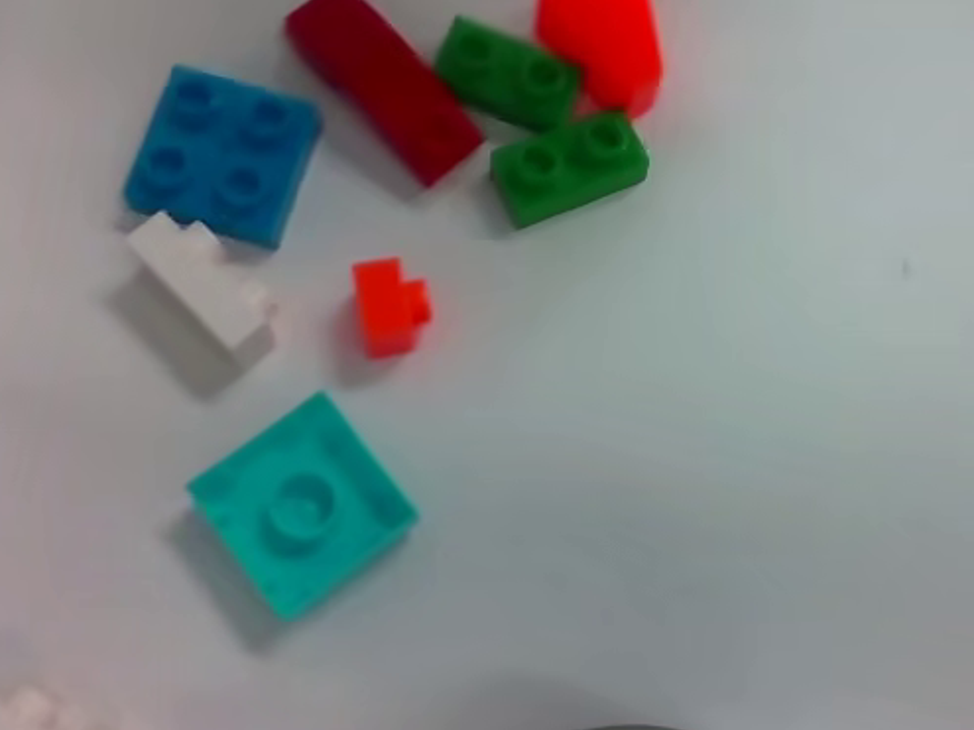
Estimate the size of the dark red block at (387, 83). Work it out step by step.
Actual size: about 4.8 cm
Edges: (309, 1), (459, 160)
Size in the image = sqrt((459 - 309)^2 + (160 - 1)^2) = 219 px
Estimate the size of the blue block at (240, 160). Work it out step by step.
Actual size: about 3.3 cm
Edges: (146, 134), (301, 178)
Size in the image = sqrt((301 - 146)^2 + (178 - 134)^2) = 161 px
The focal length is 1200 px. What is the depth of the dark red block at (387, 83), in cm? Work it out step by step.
Depth = focal length * actual size / size in the image = 1200 * 4.8 / 219 = 26.3 cm
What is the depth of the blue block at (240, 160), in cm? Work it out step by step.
Depth = focal length * actual size / size in the image = 1200 * 3.3 / 161 = 24.6 cm
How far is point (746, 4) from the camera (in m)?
0.284
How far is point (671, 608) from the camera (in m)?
0.240
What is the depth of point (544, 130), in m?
0.264
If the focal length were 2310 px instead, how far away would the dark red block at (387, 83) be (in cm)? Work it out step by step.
Depth = focal length * actual size / size in the image = 2310 * 4.8 / 219 = 50.6 cm
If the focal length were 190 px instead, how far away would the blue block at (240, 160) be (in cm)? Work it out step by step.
Depth = focal length * actual size / size in the image = 190 * 3.3 / 161 = 3.9 cm
